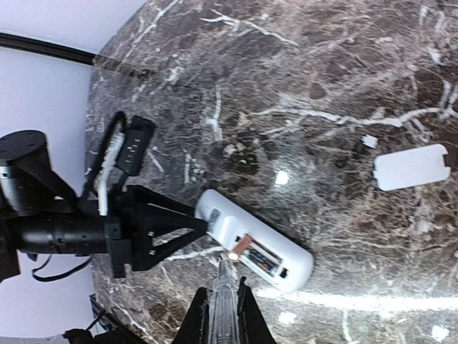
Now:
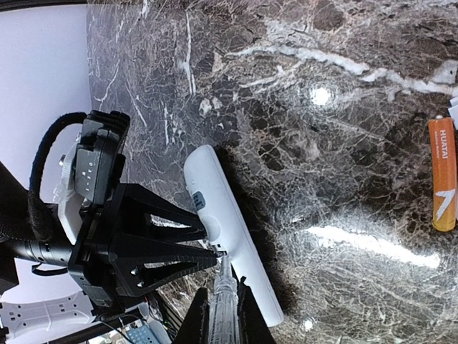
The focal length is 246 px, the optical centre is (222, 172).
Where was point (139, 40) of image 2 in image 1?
[163, 101]
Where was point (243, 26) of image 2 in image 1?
[264, 97]
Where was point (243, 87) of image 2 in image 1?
[262, 134]
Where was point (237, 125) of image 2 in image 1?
[257, 159]
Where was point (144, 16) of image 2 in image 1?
[172, 82]
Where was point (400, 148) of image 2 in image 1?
[360, 155]
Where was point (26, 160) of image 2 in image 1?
hidden
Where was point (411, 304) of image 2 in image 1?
[389, 248]
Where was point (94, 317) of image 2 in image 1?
out of view
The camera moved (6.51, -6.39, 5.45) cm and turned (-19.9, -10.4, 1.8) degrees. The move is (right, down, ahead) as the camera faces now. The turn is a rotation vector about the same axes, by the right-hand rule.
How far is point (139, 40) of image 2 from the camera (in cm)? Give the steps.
Same point in image 1: (163, 101)
Lens distortion: too large to triangulate
Estimated depth ≈ 25.0 cm
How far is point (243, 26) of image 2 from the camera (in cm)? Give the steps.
Same point in image 1: (264, 97)
Lens distortion: too large to triangulate
Estimated depth ≈ 13.2 cm
